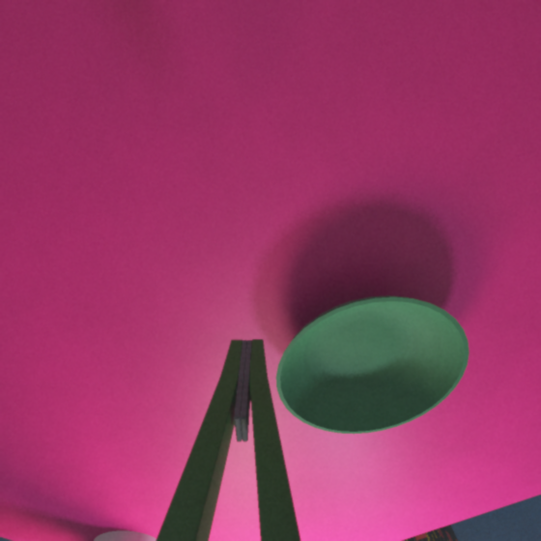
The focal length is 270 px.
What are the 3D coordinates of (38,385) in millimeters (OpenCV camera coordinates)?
(-194, 96, 228)

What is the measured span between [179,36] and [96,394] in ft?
0.87

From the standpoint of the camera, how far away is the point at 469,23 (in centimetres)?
12.7

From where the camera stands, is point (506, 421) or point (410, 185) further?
point (506, 421)

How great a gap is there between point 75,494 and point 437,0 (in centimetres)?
51.4

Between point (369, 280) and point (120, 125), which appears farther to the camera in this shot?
point (369, 280)

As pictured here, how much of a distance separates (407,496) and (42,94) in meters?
0.51

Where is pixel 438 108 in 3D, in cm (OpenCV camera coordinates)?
(8.7, -8.4, 14.3)

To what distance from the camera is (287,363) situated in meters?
0.20

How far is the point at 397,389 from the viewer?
0.23 meters

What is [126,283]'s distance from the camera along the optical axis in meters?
0.18

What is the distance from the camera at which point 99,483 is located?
303 mm

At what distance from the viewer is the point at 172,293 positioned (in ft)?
0.62

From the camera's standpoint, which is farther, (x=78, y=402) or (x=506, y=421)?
(x=506, y=421)

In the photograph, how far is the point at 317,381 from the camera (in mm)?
226

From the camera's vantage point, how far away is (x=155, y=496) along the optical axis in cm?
31.9

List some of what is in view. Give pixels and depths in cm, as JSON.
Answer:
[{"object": "bowl", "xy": [372, 364], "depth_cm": 22.4}]

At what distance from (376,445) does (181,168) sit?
1.045ft
